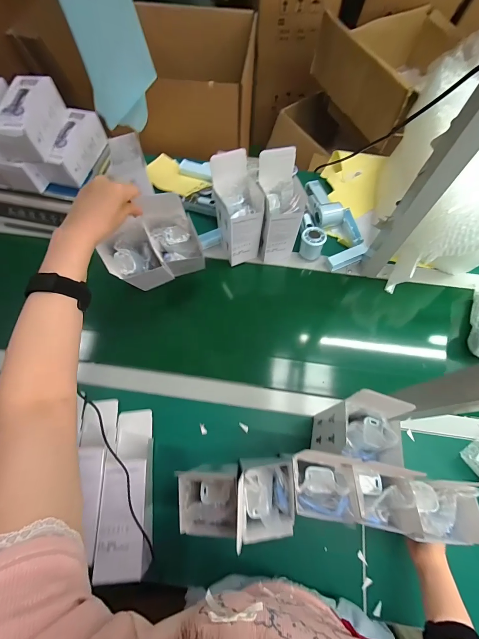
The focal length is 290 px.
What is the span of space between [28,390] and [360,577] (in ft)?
1.90

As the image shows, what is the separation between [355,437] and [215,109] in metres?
0.83

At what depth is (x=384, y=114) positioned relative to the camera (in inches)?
39.07

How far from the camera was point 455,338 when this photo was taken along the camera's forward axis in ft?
2.23

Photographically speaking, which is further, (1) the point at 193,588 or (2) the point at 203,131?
(2) the point at 203,131

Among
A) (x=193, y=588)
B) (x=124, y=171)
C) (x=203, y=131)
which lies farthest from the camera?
(x=203, y=131)

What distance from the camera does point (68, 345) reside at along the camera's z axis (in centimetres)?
31.8

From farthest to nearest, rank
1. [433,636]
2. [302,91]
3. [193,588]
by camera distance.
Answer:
[302,91], [193,588], [433,636]

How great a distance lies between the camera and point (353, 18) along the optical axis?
4.428 feet

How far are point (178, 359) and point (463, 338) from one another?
2.267ft

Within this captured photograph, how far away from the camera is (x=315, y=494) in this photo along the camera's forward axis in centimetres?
41.0

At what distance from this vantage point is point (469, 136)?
385 mm

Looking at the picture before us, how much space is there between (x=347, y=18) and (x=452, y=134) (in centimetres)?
152.2

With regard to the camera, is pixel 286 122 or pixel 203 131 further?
pixel 286 122

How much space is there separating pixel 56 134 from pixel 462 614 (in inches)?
41.49

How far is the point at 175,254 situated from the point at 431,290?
2.236 ft

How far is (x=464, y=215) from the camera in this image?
0.49 m

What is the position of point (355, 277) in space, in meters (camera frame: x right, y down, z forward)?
(0.298, -0.107, 0.740)

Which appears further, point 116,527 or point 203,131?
point 203,131

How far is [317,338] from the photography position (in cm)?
119.8

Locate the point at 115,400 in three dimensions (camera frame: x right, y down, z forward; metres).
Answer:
(-0.252, 0.165, 0.587)

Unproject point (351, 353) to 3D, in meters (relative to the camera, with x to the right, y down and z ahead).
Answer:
(0.413, 0.127, 1.071)

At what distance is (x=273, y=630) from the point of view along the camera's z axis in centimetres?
21.0
